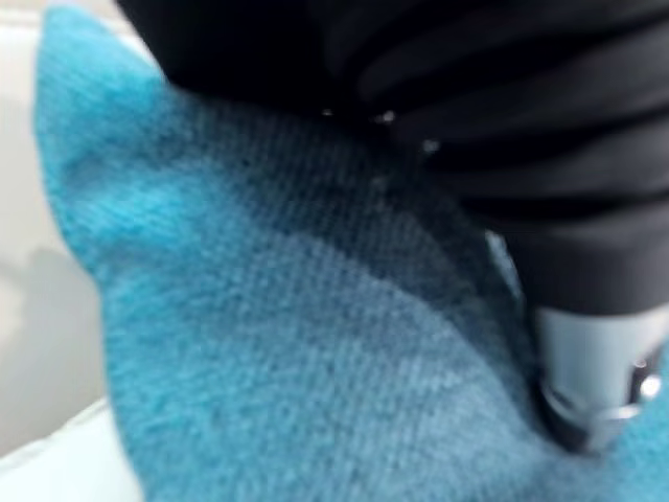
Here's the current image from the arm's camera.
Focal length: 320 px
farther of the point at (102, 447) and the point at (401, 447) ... The point at (102, 447)
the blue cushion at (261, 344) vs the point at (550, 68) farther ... The blue cushion at (261, 344)
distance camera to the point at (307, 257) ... 67mm
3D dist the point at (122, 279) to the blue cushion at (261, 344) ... 35mm
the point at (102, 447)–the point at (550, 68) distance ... 176mm
